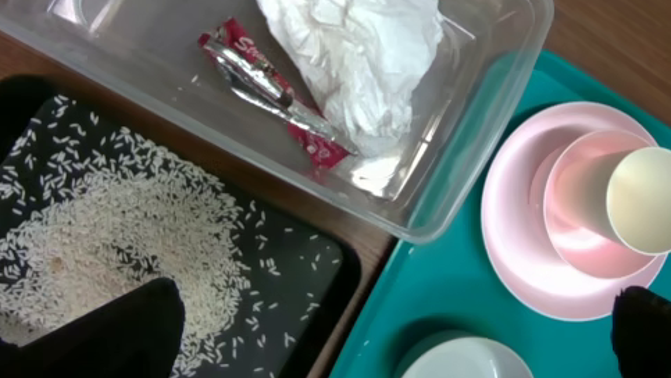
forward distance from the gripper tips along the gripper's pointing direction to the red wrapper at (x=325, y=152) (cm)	23
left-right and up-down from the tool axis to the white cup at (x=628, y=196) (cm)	right by 17, down by 10
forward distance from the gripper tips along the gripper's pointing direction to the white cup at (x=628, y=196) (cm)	21
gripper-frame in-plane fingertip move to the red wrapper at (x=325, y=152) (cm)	left by 6, down by 8
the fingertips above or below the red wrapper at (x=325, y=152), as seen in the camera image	below
